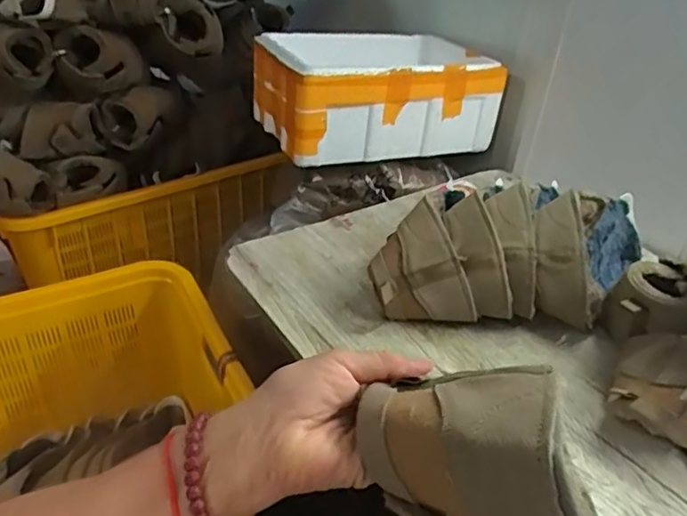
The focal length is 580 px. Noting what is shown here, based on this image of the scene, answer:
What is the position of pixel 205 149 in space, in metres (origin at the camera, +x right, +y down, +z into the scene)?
(-0.335, -0.264, 1.416)

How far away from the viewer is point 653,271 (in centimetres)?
70.4

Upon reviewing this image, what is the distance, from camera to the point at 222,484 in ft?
1.00

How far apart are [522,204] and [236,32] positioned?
0.88 meters

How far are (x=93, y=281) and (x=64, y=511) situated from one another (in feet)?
2.56

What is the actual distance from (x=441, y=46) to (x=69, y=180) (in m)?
0.83

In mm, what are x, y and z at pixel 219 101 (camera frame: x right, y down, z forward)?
(-295, -372, 1391)

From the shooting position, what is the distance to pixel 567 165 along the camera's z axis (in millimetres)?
1149

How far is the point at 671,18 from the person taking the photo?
3.297 ft

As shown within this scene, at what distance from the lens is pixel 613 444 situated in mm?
622

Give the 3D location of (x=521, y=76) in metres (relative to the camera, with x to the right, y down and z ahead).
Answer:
(0.344, -0.349, 1.127)

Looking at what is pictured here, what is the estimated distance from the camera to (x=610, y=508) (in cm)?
55.3

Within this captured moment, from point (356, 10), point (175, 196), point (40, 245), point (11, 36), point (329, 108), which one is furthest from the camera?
point (356, 10)

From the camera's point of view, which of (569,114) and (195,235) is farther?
(195,235)

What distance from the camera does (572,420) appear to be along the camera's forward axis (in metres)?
0.64

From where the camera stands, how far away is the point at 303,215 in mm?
1085

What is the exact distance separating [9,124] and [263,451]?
1.14 m

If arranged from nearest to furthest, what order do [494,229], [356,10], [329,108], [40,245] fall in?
1. [494,229]
2. [329,108]
3. [40,245]
4. [356,10]

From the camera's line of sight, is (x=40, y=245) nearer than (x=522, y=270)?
No

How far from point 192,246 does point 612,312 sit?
1090mm

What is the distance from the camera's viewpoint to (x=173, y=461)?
30.7 centimetres

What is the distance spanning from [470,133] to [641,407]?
26.27 inches

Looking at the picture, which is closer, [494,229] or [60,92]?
[494,229]
